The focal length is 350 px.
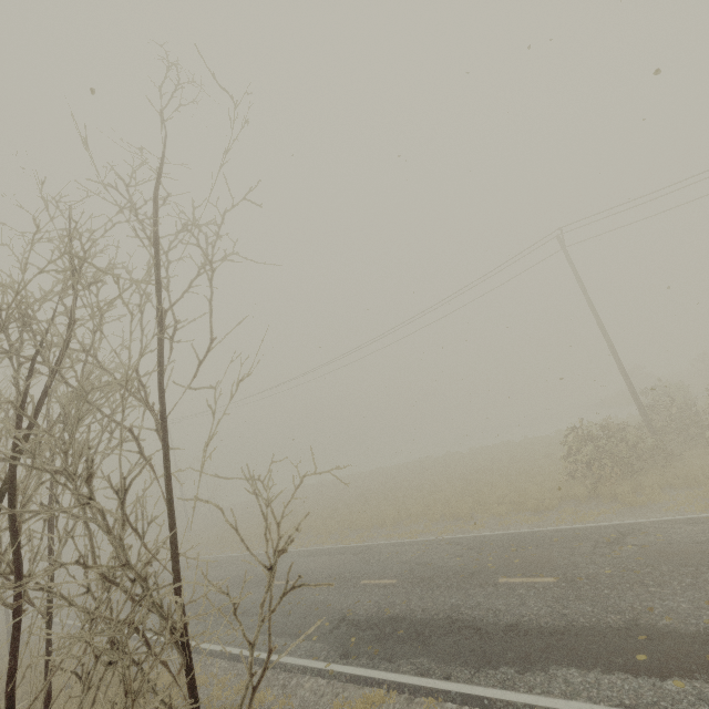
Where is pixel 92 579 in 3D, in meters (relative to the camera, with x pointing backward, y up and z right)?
(-3.84, -2.44, -2.83)

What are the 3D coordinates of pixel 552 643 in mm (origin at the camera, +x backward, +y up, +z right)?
(-7203, -5864, 4018)

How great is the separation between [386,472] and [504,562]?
2490 centimetres

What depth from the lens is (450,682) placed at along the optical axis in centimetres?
711

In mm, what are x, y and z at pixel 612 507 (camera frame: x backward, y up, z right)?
(-12859, -5566, 9343)

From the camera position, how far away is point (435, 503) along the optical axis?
19516 mm

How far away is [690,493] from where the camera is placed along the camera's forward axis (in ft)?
39.0

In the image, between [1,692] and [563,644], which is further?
[1,692]

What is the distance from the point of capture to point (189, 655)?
3.98 metres

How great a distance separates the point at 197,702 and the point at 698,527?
12419 mm

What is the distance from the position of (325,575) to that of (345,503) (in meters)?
12.4

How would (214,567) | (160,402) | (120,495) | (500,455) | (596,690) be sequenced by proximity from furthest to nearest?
(500,455)
(214,567)
(596,690)
(160,402)
(120,495)

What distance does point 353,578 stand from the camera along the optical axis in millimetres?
13078

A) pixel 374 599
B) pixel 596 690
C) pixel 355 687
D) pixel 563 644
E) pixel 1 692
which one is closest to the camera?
pixel 596 690

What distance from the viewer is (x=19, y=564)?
3512mm

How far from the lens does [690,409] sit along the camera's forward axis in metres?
16.2

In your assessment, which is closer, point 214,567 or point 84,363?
point 84,363

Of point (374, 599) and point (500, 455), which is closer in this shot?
point (374, 599)

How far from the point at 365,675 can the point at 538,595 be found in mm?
4579

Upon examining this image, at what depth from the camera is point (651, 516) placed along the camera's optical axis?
37.1 ft
